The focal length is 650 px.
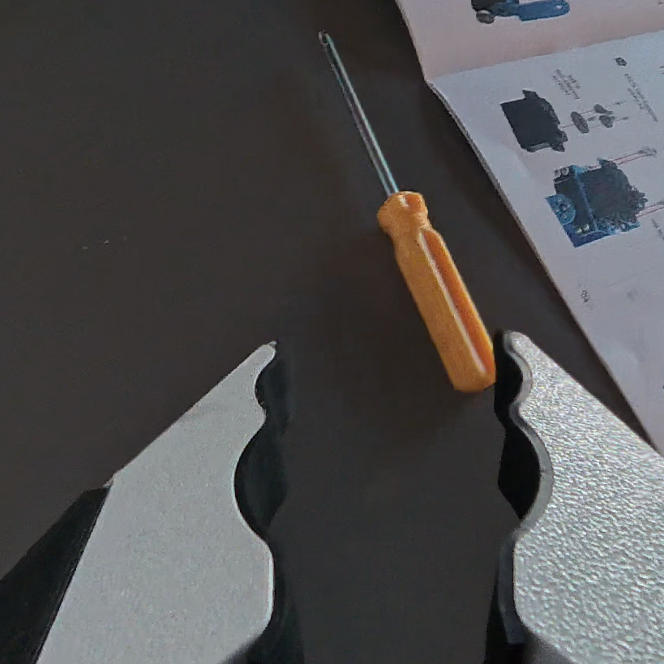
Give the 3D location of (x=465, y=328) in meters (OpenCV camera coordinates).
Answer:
(0.042, 0.000, 0.199)

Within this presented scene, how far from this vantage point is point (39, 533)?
0.542 ft

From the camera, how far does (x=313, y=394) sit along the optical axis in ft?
0.64

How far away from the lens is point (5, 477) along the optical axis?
17.0 cm

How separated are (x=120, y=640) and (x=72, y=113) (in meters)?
0.19

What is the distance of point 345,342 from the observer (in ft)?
0.68

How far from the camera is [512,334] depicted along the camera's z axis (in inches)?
4.99

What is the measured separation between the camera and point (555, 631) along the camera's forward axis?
2.60 inches

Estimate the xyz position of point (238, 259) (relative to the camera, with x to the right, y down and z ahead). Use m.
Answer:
(-0.028, -0.021, 0.212)

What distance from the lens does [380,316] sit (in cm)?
21.3

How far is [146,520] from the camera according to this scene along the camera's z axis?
3.46 inches

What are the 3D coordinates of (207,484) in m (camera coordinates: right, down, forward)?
(-0.017, 0.022, 0.094)

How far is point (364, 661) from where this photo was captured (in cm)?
16.4
